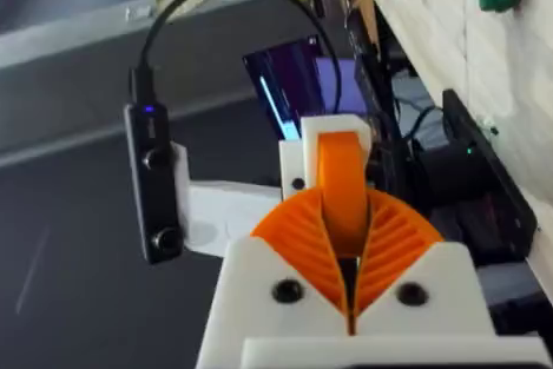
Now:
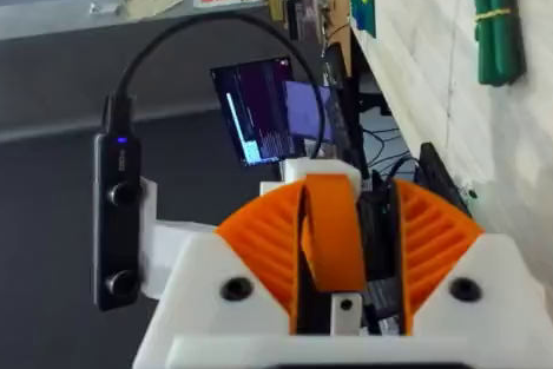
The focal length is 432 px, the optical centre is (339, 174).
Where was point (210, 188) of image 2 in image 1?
[255, 173]
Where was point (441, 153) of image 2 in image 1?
[462, 97]
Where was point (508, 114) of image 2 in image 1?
[518, 41]
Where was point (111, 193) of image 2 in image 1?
[145, 160]
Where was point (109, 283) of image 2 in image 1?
[154, 240]
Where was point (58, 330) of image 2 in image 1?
[132, 316]
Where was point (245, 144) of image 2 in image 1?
[284, 126]
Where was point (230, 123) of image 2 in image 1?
[267, 106]
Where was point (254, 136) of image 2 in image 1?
[291, 117]
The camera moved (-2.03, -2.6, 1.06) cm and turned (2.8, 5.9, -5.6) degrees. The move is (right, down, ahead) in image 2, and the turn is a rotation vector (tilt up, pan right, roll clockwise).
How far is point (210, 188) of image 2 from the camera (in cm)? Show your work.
Match in image 1: (255, 173)
Lens distortion: small
Without the rotation = (255, 173) rotated by (-2.8, -5.9, 5.6) degrees = (207, 184)
Disparity in y = 184 − 188 = -4 px, too small to triangulate
Depth by eye ≈ 315.0 cm
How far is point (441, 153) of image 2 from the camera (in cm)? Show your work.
Match in image 1: (462, 97)
Lens distortion: small
Without the rotation = (462, 97) rotated by (-2.8, -5.9, 5.6) degrees = (420, 130)
Disparity in y = 130 − 153 = -23 px
Pixels from centre = 130 − 174 = -44 px
Depth = (focal length × move down − pixels from centre × move ahead) ÷ disparity = (432 × (-2.6) − (-44) × 1.06) ÷ (-23) = (-1123.2 − (-46.64)) ÷ (-23) = -1076.56 ÷ (-23) = 46.8 cm
